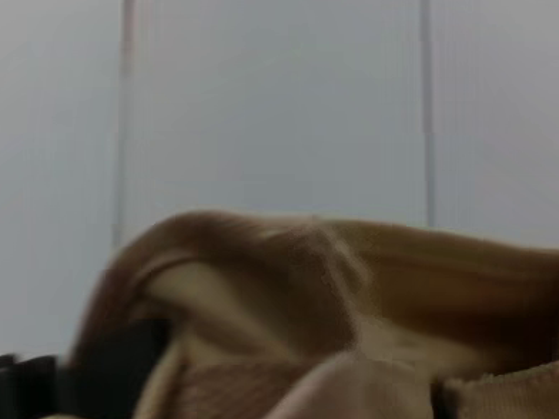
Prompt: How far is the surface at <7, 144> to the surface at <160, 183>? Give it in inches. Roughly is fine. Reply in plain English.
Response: Close to 6 inches.

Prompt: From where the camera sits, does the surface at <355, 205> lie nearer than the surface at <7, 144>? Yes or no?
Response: yes

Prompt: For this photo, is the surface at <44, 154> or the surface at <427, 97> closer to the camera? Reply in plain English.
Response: The surface at <427, 97>.

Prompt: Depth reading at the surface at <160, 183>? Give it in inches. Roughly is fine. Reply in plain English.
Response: Maybe 33 inches.

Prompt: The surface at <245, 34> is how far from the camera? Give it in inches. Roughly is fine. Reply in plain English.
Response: Around 31 inches.

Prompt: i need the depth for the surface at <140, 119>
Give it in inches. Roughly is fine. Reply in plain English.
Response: Depth: 35 inches.

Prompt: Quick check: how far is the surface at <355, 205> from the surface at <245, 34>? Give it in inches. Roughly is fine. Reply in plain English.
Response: Best guess: 9 inches.

